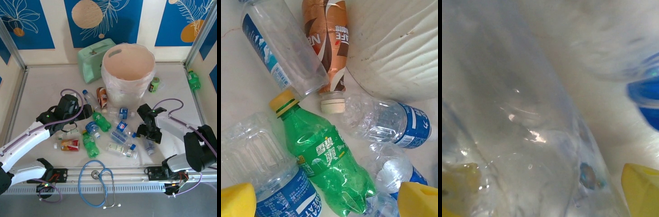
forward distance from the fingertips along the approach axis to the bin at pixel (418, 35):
16.0 centimetres
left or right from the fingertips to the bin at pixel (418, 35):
right
